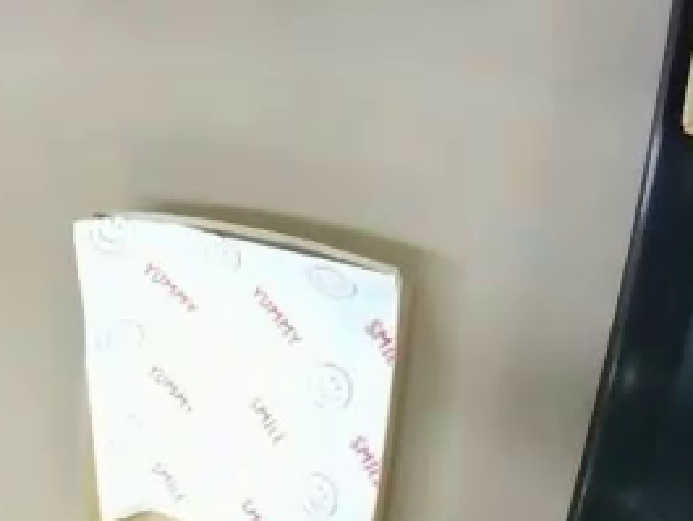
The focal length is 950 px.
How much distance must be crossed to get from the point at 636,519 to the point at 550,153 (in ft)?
0.400

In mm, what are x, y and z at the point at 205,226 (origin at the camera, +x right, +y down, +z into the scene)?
(-50, -13, 337)

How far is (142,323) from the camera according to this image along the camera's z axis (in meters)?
0.360

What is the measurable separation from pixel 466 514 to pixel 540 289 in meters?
0.086

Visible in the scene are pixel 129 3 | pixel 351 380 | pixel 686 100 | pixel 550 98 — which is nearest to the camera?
pixel 686 100

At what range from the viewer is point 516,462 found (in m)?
0.315

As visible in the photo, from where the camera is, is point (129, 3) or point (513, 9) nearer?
point (513, 9)

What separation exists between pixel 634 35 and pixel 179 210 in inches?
7.33

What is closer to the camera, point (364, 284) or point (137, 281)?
point (364, 284)

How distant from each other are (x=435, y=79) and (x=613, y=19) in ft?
0.208

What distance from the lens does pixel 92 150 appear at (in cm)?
39.0

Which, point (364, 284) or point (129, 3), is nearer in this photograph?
point (364, 284)

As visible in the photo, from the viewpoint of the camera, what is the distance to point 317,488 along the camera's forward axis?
352 mm

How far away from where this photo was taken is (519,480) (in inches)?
12.42

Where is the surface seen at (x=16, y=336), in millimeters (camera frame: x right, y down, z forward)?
(-154, 34, 425)

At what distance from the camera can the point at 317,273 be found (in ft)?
1.073

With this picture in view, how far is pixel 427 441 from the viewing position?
330 millimetres

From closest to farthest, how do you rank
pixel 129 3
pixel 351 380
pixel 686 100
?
1. pixel 686 100
2. pixel 351 380
3. pixel 129 3

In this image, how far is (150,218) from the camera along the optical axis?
0.346 m

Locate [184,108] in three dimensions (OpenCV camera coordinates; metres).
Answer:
(-0.063, -0.060, 0.365)

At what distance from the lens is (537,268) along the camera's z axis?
1.000 ft

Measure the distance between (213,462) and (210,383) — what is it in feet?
0.113

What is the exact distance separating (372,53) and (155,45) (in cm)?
9.7
